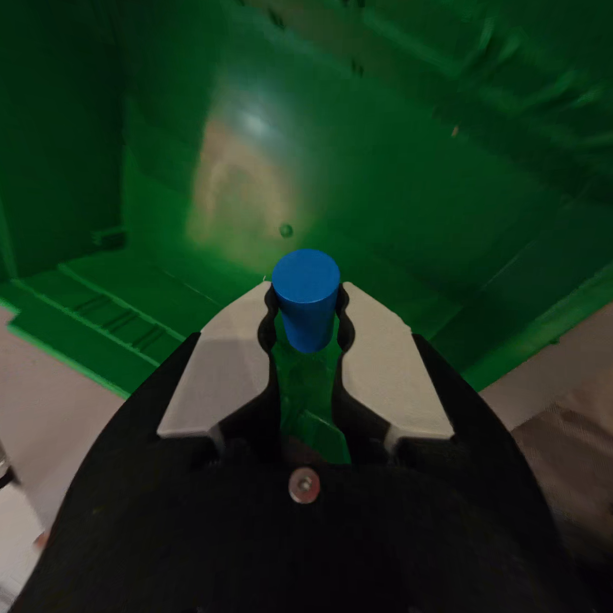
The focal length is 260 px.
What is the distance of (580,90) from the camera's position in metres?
0.067

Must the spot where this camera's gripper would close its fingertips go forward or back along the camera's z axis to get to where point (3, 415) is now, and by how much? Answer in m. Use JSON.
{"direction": "forward", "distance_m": 0.399}

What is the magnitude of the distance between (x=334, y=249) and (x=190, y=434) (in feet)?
0.480

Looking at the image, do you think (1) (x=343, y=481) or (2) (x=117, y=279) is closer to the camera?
(1) (x=343, y=481)

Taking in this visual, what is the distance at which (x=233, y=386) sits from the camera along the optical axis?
2.86 inches

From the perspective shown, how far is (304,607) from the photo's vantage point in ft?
0.119

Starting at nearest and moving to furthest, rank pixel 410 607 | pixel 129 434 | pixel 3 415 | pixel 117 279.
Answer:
pixel 410 607, pixel 129 434, pixel 117 279, pixel 3 415

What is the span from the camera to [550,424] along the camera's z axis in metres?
0.973

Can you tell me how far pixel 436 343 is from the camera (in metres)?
0.184

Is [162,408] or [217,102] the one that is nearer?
[162,408]

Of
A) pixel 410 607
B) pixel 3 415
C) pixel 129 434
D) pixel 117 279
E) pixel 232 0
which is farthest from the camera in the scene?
pixel 3 415

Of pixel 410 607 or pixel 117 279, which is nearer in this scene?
pixel 410 607

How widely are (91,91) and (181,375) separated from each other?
0.613 ft

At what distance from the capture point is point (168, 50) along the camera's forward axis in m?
0.149

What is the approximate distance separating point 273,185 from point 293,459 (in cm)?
17.1

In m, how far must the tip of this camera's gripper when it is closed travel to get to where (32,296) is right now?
0.182

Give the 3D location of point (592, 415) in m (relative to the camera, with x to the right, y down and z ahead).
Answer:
(0.246, 0.093, 0.221)

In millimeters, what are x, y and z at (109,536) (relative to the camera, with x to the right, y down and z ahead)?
(-33, 38, 43)

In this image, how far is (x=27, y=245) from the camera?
0.166 metres

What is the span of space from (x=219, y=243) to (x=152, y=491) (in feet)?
0.591

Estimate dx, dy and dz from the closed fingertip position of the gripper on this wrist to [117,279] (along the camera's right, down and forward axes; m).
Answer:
(-0.150, -0.011, 0.061)

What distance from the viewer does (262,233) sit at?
0.621 ft

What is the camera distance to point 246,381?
74 millimetres

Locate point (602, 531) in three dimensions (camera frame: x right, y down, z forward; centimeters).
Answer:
(126.6, 96.2, 109.8)

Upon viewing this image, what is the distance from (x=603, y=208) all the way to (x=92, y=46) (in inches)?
10.78

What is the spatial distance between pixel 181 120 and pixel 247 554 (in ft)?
0.706

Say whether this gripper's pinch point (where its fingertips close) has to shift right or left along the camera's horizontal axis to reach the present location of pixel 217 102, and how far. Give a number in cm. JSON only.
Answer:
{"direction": "left", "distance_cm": 5.5}
